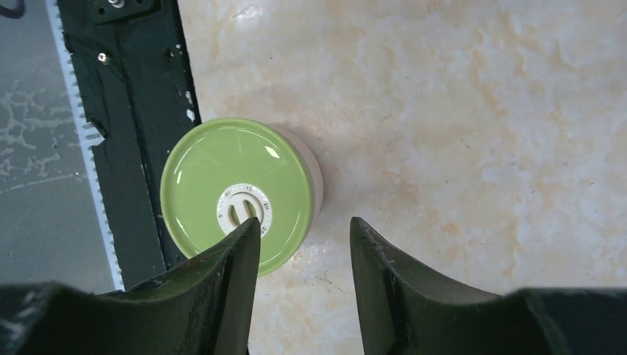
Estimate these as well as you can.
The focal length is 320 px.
point [588, 265] vs point [26, 46] closest:
point [588, 265]
farther item, point [186, 267] vs point [265, 40]:
point [265, 40]
point [40, 155] depth (from camera):
32.7 cm
point [121, 271] range from camera:
33.0 cm
range to point [26, 86]:
32.0 cm
